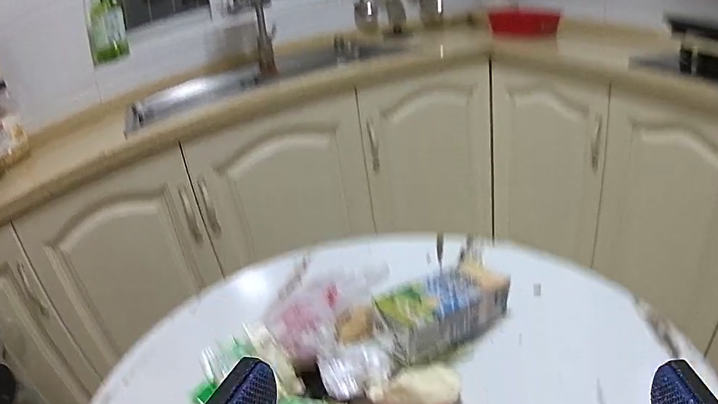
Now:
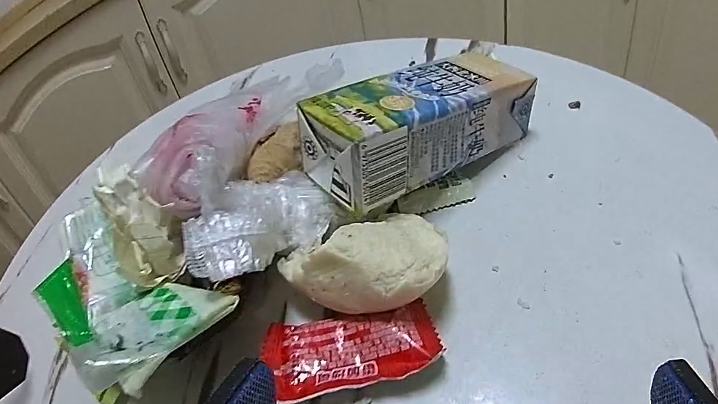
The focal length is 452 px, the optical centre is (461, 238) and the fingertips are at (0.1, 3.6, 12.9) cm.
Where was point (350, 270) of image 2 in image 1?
[410, 393]
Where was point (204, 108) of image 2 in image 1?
[300, 291]
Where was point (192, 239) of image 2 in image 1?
[325, 374]
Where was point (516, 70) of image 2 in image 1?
[498, 274]
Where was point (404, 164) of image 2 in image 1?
[435, 337]
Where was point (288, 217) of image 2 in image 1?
[368, 364]
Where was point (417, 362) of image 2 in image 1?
out of view
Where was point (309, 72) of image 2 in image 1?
[365, 271]
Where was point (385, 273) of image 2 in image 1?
[429, 394]
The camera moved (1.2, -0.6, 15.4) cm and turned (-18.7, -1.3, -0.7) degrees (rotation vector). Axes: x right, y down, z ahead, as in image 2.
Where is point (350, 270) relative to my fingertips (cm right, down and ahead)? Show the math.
Match in image 1: (410, 393)
Lens distortion: small
With the camera's turn undone = (410, 393) rotated by (18.7, 1.3, 0.7) degrees = (422, 239)
Parallax in x = 422 - 350 = 72 px
Pixels from centre = 422 - 461 = -39 px
Depth = (focal length × move right - pixels from centre × move ahead) / parallax = (452 × 1.2 - (-39) × 15.4) / 72 = (542.4 - (-600.6)) / 72 = 1143 / 72 = 15.9 cm
Right of the camera = (x - centre x) × depth / focal length = (350 - 461) × 15.9 / 452 = -3.9 cm
Down from the camera = (y - centre y) × depth / focal length = (270 - 238) × 15.9 / 452 = 1.1 cm
From the fingertips = (right, down, depth) - fingertips = (-3.9, 1.1, 15.9) - (0.1, 3.6, 12.9) = (-4.0, -2.5, 3.0) cm
Would closing now pinch that exact spot? no
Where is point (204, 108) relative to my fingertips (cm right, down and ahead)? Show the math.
Match in image 1: (300, 291)
Lens distortion: too large to triangulate
Depth by eye ≈ 20.2 cm
Right of the camera ≈ -13.5 cm
Down from the camera ≈ -6.8 cm
From the fingertips = (right, down, depth) - fingertips = (-13.5, -6.8, 20.2) - (0.1, 3.6, 12.9) = (-13.6, -10.4, 7.3) cm
Would closing now pinch that exact spot? no
